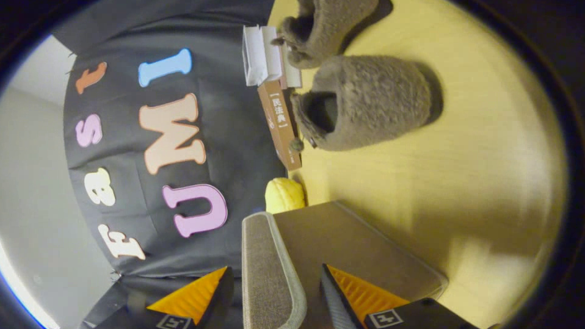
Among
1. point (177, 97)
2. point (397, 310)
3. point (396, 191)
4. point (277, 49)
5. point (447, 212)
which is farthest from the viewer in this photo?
point (177, 97)

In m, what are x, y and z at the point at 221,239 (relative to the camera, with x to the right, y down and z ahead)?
(-0.370, 0.446, 0.934)

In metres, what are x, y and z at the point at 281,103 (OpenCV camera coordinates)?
(-0.024, -0.179, 0.488)

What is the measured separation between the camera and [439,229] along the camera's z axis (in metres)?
0.125

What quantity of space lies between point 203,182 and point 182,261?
58.0 centimetres

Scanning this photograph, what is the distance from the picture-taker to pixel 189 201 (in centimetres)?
86.3

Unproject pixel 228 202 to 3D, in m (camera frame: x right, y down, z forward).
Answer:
(-0.310, 0.208, 0.911)

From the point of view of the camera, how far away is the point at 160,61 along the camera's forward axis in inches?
26.88

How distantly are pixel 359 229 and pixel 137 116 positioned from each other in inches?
39.99

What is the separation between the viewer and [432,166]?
135mm

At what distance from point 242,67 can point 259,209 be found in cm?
78.2

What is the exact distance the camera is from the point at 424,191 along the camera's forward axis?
14.6cm

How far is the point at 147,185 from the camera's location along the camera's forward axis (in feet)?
2.593

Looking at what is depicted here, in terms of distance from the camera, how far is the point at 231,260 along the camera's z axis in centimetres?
96.0

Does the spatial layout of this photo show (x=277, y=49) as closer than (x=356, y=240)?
No

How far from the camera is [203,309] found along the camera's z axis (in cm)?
6.3

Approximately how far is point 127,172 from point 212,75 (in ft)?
2.200

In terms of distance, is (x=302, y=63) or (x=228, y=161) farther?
(x=228, y=161)

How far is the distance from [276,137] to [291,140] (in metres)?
0.057

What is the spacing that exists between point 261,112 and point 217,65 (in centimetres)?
33.9

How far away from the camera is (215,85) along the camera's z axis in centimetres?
78.5

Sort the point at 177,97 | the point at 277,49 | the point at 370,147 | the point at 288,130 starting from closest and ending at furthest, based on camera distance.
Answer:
the point at 370,147, the point at 277,49, the point at 288,130, the point at 177,97

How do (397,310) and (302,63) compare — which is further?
(302,63)
